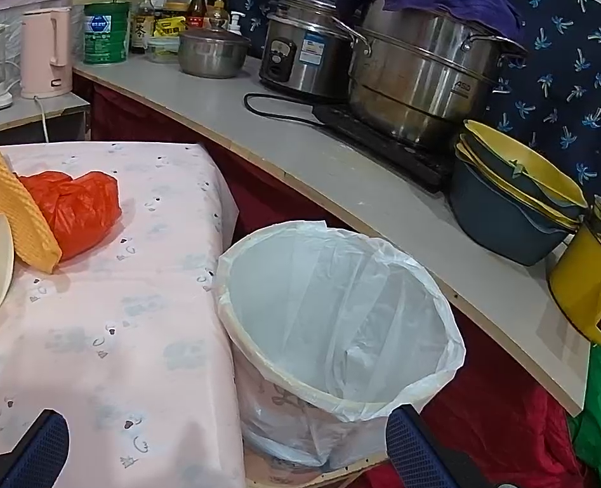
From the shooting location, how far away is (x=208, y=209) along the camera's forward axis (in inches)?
18.51

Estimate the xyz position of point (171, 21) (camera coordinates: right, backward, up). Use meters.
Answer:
(-0.365, -1.055, 0.721)

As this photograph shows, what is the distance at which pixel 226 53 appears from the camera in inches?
35.18

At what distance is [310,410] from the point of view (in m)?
0.297

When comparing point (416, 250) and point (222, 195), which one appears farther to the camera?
point (222, 195)

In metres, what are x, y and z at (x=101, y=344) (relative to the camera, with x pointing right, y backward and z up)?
(-0.157, -0.277, -0.077)

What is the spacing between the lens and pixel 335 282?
1.647ft

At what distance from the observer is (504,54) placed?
55.3 cm

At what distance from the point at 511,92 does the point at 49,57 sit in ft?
3.670

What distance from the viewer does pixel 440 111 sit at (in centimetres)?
62.7

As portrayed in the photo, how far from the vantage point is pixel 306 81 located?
867 millimetres

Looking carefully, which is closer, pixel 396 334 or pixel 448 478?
pixel 448 478

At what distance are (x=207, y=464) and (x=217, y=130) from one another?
0.523 meters

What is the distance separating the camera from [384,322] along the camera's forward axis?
1.554 feet

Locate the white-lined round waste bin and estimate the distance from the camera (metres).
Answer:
[338, 316], 0.516 metres

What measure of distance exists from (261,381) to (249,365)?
0.017 m

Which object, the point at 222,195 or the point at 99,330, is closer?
the point at 99,330

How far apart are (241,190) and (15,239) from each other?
48.0 centimetres
